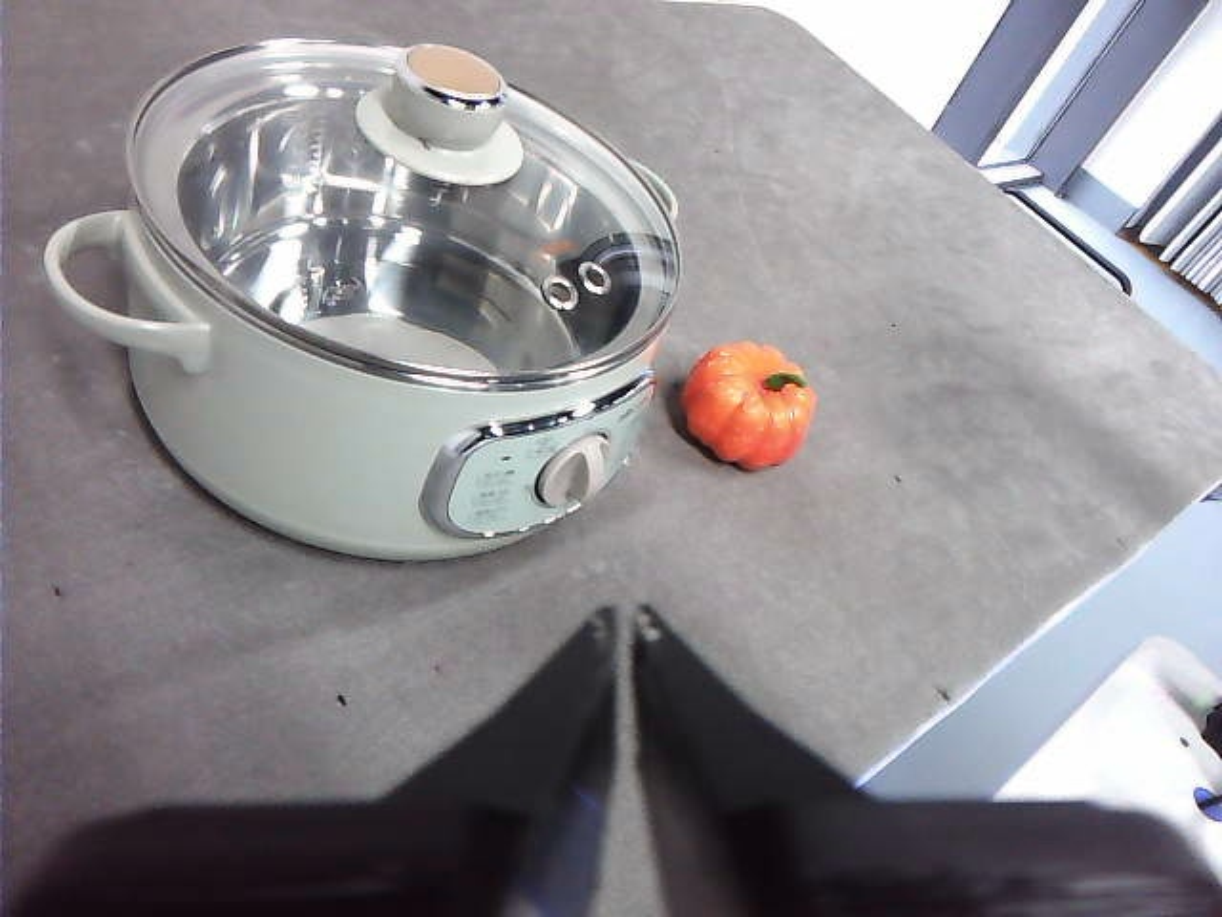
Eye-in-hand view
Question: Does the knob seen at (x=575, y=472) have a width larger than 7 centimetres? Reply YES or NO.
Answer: NO

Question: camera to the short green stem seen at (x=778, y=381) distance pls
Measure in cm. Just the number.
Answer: 51.8

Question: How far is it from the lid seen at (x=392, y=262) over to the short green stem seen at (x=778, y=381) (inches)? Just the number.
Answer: 9.2

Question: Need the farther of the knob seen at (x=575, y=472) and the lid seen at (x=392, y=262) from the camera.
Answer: lid

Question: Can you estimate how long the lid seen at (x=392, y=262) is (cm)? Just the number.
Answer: 24.0

